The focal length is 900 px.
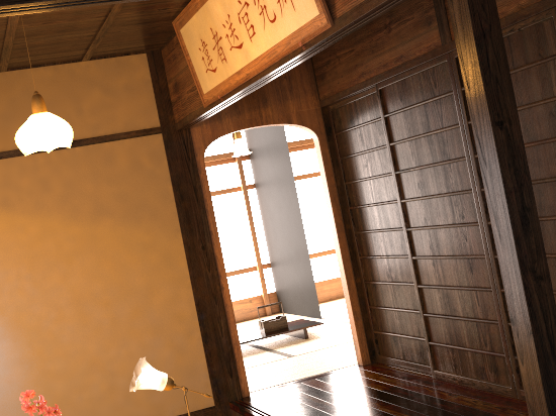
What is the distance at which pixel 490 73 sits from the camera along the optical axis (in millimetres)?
2830

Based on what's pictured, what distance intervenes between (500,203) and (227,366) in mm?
3971

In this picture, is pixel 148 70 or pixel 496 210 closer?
pixel 496 210

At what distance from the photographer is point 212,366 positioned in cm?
646

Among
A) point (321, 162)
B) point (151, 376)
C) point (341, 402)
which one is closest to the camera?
point (151, 376)

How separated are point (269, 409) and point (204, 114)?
2012 millimetres

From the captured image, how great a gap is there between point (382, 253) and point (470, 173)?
1.52 meters

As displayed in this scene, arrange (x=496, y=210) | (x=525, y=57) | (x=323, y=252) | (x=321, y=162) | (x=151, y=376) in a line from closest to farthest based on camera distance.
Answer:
(x=496, y=210) → (x=525, y=57) → (x=151, y=376) → (x=321, y=162) → (x=323, y=252)

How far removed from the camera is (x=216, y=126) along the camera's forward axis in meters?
6.58

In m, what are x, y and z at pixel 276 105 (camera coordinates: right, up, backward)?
(-0.01, 0.77, -6.75)

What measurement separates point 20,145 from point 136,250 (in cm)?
110

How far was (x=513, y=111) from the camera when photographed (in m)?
2.85

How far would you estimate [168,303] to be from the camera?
6385mm

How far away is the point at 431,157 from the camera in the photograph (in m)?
5.53

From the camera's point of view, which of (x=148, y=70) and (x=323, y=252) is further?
(x=323, y=252)

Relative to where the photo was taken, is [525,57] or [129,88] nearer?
[525,57]

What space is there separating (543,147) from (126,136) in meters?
3.03

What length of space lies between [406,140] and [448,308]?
109cm

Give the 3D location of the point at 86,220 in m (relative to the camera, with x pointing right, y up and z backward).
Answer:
(-1.34, -0.09, -6.22)

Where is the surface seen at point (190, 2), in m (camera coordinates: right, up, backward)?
(-0.51, 1.19, -5.16)

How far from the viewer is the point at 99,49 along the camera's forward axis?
19.9 ft

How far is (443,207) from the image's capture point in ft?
18.1

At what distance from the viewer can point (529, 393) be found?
2.90 metres
